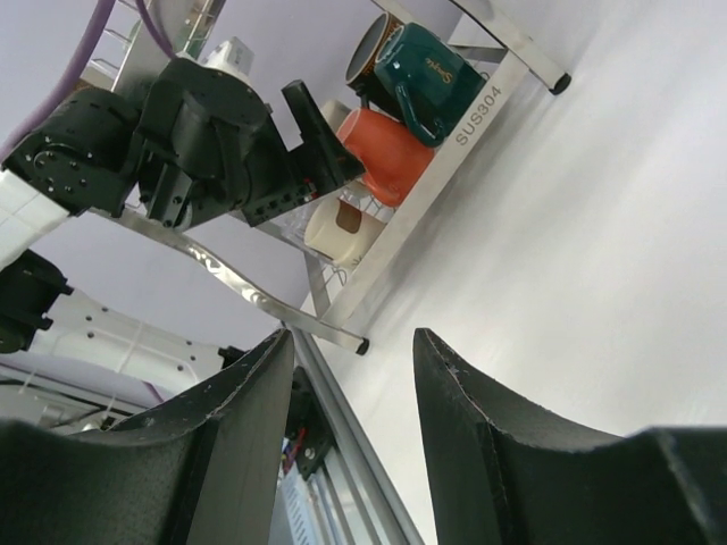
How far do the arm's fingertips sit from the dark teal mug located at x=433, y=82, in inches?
Around 15.8 inches
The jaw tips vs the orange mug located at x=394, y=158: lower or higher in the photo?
Lower
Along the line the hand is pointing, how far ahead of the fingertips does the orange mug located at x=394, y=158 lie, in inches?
Around 13.7 inches
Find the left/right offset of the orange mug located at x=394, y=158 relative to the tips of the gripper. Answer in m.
0.041 meters right
